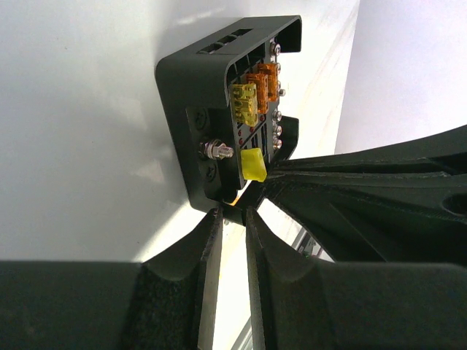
Q1. How long is a straight line from the fingertips to the yellow fuse located at (253,168)?
A1. About 2.8 cm.

